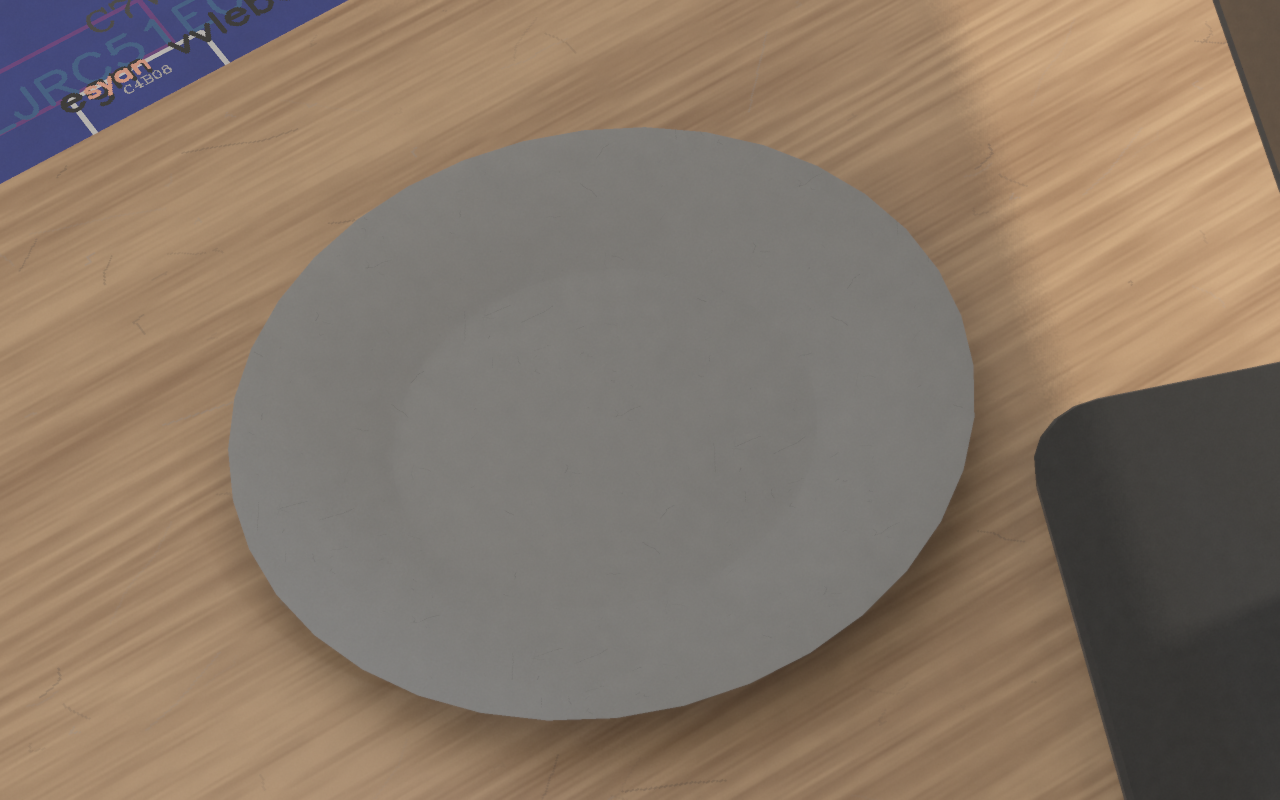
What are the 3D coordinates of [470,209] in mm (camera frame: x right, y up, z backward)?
(-57, 64, -1403)

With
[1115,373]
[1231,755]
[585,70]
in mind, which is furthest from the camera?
[585,70]

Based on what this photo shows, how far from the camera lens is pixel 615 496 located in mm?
1334

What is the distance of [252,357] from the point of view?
137.0 cm

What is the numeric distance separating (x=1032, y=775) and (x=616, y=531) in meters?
0.159

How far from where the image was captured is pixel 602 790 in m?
1.270

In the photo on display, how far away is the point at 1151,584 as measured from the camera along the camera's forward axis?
4.202 ft

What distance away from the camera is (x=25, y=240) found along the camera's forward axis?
4.714 feet

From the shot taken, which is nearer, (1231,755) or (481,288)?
(1231,755)

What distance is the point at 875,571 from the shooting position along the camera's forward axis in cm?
128.9

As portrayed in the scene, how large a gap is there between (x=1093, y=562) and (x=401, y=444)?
0.752 feet

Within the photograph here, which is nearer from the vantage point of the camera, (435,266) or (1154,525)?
(1154,525)

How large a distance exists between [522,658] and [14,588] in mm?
174

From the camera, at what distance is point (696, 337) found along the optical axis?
1.370 meters

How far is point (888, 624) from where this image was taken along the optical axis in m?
1.295

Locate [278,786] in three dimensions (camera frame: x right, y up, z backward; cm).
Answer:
(-11.0, -11.8, -128.5)

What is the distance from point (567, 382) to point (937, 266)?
0.128 meters
